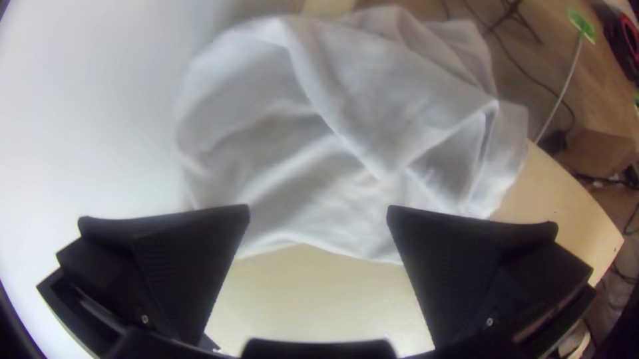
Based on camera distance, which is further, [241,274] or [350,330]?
[241,274]

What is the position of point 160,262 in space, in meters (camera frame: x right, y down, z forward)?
(-0.045, 0.031, 0.047)

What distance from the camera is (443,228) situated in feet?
0.207

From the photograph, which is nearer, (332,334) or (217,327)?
(332,334)

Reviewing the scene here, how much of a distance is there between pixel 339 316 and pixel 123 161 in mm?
555

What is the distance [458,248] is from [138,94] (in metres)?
0.520

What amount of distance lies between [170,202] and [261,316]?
35.4cm

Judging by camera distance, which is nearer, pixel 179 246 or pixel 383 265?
pixel 179 246

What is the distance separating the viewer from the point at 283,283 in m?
0.366

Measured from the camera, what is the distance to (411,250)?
0.082 m

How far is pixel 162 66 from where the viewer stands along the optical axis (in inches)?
12.80

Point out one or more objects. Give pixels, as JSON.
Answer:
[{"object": "wrinkled grey cloth", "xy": [346, 132]}]

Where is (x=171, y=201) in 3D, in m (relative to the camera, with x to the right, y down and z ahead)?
(-0.360, 0.118, 0.462)

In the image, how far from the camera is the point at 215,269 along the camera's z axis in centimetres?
7.5

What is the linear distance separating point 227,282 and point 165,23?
58.0 cm

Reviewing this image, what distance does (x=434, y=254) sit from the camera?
0.221 feet

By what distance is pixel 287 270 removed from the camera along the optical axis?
13.99 inches

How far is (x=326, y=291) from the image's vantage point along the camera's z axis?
0.326 metres
